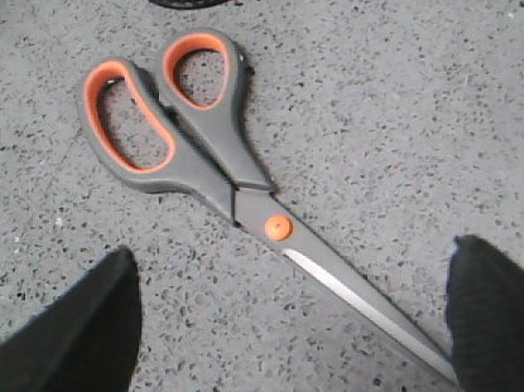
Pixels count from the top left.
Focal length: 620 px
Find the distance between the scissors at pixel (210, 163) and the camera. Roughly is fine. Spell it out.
two hundred fifty-six millimetres

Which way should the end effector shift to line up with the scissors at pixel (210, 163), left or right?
left

